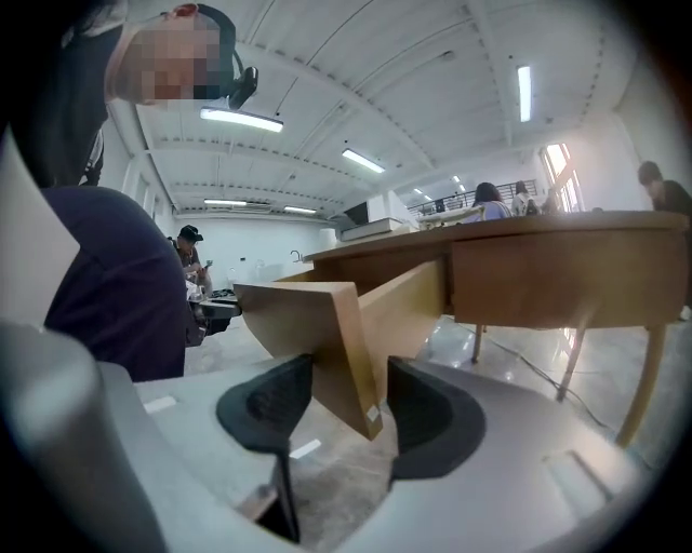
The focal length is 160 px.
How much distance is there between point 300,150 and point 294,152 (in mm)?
128

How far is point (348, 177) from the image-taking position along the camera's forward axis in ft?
13.310

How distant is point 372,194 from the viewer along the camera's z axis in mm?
4927

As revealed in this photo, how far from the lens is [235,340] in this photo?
961mm

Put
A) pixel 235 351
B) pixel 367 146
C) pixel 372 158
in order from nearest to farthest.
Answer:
1. pixel 235 351
2. pixel 367 146
3. pixel 372 158

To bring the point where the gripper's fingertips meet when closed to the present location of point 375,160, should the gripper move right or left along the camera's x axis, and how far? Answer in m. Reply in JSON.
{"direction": "right", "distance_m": 0.679}

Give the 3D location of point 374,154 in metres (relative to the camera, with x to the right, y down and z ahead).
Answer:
(0.613, -2.764, 3.163)

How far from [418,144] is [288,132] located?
263.8 cm

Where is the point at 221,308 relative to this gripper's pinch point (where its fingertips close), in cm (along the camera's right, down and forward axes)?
(-27.9, 1.9, 20.5)

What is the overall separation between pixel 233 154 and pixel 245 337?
3.275 m

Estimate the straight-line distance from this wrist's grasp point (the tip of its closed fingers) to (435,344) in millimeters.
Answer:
878

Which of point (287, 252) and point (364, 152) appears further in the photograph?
point (287, 252)

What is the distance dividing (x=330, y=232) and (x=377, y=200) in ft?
17.907

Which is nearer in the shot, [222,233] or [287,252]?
[222,233]

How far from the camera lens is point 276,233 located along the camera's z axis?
211.32 inches

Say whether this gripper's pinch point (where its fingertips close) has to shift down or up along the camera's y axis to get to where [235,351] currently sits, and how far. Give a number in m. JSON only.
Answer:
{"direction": "down", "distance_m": 0.393}

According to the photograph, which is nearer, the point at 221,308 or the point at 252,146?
the point at 221,308

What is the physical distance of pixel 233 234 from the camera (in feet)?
14.750

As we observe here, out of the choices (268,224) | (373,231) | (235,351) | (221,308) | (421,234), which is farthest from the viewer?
(268,224)

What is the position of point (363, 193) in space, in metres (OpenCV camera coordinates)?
(0.531, -2.712, 4.969)

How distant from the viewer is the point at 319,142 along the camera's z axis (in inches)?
102.83

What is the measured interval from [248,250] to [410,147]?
5.308 m

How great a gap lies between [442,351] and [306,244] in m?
5.981

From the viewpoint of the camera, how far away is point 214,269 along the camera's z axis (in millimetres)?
4204

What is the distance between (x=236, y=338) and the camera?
0.996 meters

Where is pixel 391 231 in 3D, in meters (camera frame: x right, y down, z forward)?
(0.109, -0.111, 0.386)

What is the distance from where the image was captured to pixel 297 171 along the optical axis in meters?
3.494
